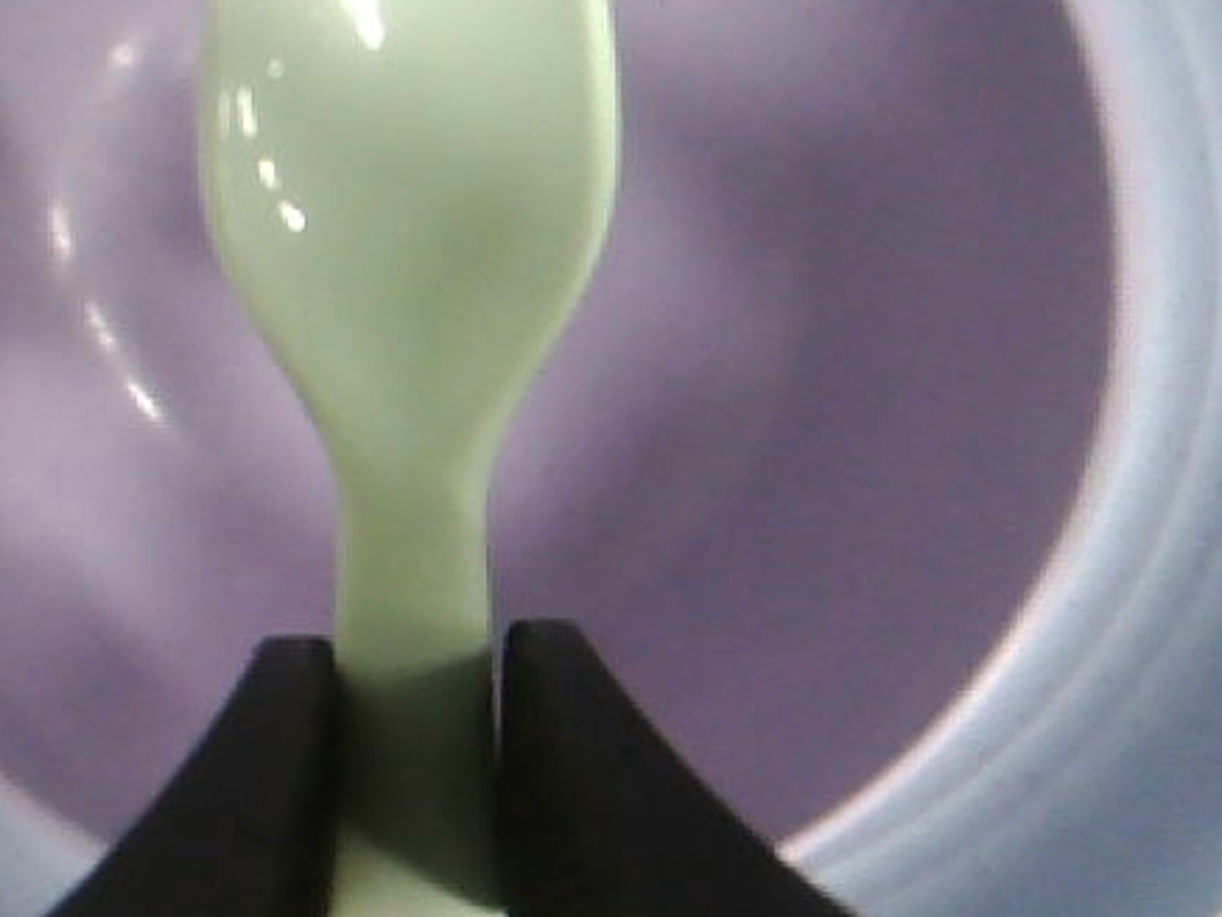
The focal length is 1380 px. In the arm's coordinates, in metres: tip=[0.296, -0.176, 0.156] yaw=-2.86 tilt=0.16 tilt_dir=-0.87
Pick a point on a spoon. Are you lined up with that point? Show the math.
Spoon: at (406, 104)
Where the gripper would land: (421, 722)
Error right in the image ≈ -0.002 m
Error up in the image ≈ 0.053 m
Image right, in the arm's axes = (cos(yaw), sin(yaw)) = (cos(-2.86), sin(-2.86)) = (-0.961, -0.278)
Image up, in the arm's axes = (-sin(yaw), cos(yaw)) = (0.278, -0.961)
Move = error right · image right + error up · image up = -0.002 · (-0.961, -0.278) + 0.053 · (0.278, -0.961) = (0.017, -0.050) m
Goal = tip + move = (0.296, -0.176) + (0.017, -0.050) = (0.313, -0.226) m
Distance to move = √(0.017² + (-0.050)²) = 0.053 m
Lined up (within 0.02 m)? 0.053 ≥ 0.02, so no
